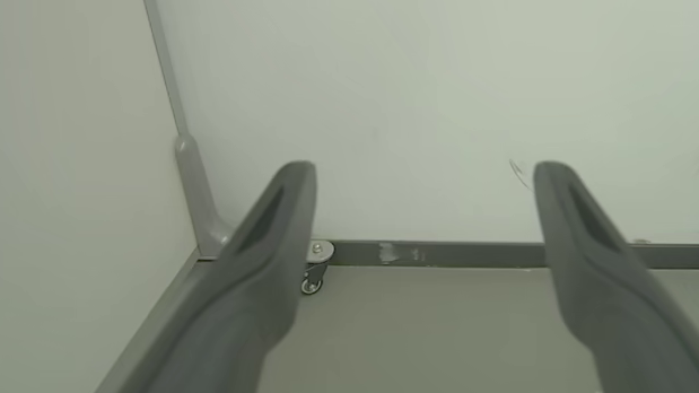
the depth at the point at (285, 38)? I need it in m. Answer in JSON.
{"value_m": 0.737}
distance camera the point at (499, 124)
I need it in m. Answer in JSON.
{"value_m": 0.756}
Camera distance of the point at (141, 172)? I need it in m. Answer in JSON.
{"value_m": 0.761}
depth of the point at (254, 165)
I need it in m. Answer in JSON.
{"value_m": 0.861}
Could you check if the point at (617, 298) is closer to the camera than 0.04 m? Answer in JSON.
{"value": false}
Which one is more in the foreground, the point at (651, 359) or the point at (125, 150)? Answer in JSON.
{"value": "point at (651, 359)"}
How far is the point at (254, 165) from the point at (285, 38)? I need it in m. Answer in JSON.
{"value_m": 0.211}
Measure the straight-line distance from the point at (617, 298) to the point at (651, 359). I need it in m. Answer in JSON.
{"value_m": 0.011}
